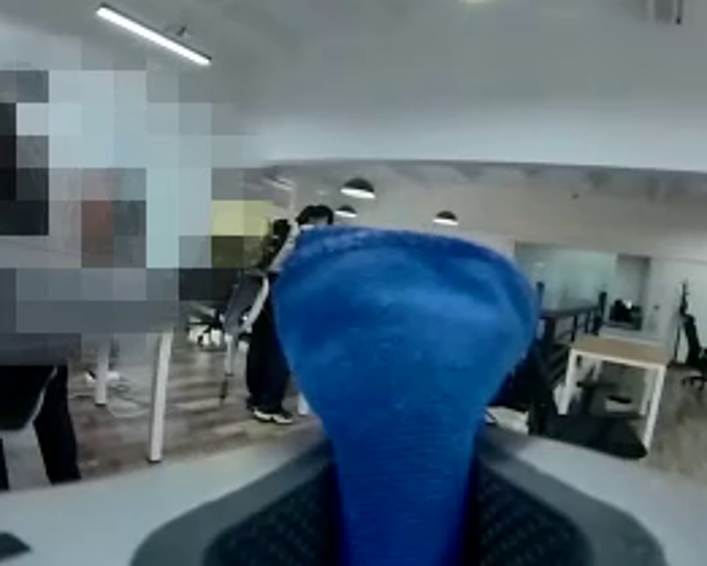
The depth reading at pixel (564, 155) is 9.3 feet.
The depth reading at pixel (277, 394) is 9.8 feet.
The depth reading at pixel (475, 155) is 10.9 feet.
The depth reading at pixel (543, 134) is 9.7 feet.
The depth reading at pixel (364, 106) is 13.3 feet.
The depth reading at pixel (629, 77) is 8.2 feet.
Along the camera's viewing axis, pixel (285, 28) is 14.3 feet out.
